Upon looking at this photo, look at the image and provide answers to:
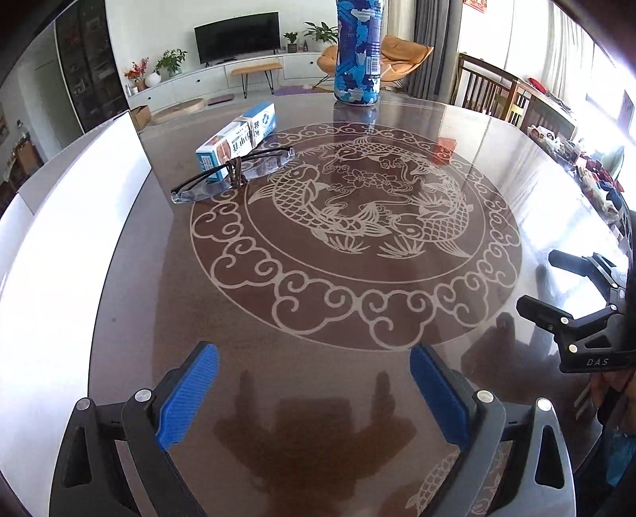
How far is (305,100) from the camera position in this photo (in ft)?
1.291

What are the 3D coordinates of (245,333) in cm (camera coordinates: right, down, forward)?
(-4.2, 3.7, 15.2)

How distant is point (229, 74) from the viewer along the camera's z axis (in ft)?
5.919

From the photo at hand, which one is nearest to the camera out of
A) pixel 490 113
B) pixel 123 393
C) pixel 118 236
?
pixel 123 393

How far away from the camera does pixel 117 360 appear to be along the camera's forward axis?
0.136 meters

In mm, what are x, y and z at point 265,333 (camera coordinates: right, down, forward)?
(-29, 37, 152)

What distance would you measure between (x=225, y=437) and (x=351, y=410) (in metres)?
0.076

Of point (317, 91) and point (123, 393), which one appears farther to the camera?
point (317, 91)

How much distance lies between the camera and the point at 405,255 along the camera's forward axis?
0.183 metres

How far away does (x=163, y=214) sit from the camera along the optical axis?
21.8 cm

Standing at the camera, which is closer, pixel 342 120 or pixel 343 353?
pixel 343 353

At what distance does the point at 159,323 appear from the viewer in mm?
154

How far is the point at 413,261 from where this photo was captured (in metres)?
0.180

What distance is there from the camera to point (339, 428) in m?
0.119

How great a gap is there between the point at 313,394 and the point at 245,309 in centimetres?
7.2

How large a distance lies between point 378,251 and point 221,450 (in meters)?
0.178

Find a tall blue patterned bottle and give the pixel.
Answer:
(358, 52)

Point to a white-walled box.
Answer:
(72, 207)

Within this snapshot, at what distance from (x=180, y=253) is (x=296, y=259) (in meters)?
0.102

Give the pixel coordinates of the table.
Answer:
(318, 310)
